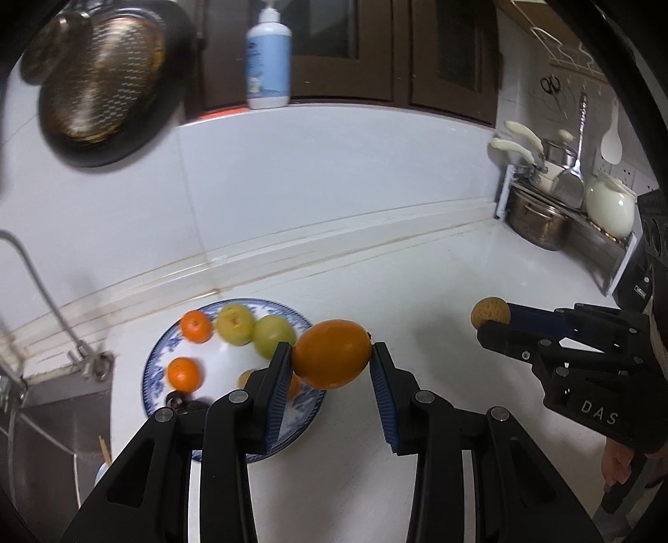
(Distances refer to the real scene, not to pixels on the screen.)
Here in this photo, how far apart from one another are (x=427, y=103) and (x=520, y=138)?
299mm

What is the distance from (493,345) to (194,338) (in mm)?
291

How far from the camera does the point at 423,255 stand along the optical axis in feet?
1.423

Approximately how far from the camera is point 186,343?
0.270 m

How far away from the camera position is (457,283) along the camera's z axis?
0.369 metres

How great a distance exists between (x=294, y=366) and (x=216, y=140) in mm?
283

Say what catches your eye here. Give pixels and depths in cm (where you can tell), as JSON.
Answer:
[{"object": "blue-and-white plate", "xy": [155, 368], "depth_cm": 23.2}, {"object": "dark fruit", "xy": [178, 403], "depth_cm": 19.2}, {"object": "white kettle", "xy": [610, 205]}, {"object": "soap bottle", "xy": [268, 59]}, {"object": "tan fruit", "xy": [489, 313], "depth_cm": 13.8}, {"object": "sink", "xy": [54, 426]}]

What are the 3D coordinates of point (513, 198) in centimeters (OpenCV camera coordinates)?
(46.8, -21.6, 50.8)

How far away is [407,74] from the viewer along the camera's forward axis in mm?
349

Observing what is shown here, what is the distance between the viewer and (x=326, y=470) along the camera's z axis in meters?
0.170

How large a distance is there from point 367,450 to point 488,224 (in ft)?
1.974

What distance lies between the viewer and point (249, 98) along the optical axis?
0.851ft

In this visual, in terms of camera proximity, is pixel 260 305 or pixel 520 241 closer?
pixel 260 305

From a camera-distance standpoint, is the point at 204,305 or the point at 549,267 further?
the point at 549,267

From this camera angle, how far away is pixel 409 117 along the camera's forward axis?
342mm

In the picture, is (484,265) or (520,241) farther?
(520,241)

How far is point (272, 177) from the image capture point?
316 millimetres

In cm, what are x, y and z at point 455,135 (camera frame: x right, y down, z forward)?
(24.4, -28.8, 40.1)
